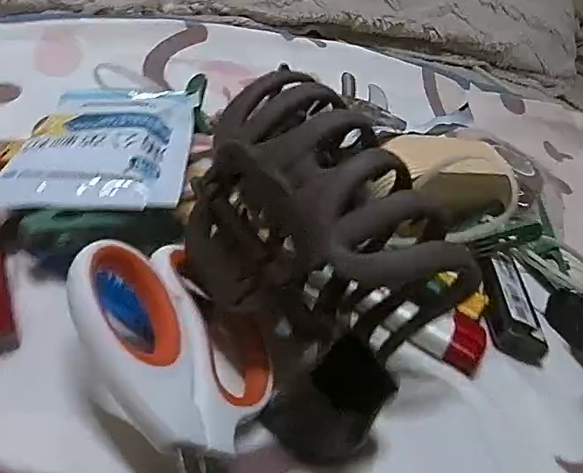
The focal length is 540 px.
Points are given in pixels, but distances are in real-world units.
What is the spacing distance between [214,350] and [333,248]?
3.8 centimetres

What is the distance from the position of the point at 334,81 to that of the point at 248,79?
0.051 metres

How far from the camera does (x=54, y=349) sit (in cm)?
13.6

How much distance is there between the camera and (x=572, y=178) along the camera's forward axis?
38.1cm

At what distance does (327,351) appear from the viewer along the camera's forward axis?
0.118m

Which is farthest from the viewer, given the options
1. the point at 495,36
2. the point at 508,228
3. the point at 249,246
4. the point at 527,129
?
the point at 495,36

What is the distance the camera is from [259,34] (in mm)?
320

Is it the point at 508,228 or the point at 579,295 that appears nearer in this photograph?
the point at 579,295

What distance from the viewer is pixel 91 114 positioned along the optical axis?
0.674ft

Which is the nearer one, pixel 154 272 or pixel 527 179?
pixel 154 272

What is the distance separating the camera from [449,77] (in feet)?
1.366

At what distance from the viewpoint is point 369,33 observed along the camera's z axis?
1.907 feet

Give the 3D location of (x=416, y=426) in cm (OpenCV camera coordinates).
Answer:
(3.6, 5.2, 14.3)

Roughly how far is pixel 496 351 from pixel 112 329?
140mm

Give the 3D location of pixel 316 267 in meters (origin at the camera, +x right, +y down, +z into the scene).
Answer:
(0.005, 0.006, 0.110)

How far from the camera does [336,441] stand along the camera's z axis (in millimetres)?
122

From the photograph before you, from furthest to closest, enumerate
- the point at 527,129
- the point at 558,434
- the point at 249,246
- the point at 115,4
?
1. the point at 115,4
2. the point at 527,129
3. the point at 558,434
4. the point at 249,246

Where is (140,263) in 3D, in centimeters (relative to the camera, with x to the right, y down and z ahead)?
(-3.5, 0.6, 12.3)

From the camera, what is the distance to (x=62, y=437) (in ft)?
0.375

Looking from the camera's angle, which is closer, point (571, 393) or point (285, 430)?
point (285, 430)

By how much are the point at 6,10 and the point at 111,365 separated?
0.446m

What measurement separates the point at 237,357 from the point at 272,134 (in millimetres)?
57

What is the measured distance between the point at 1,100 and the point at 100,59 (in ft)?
0.202
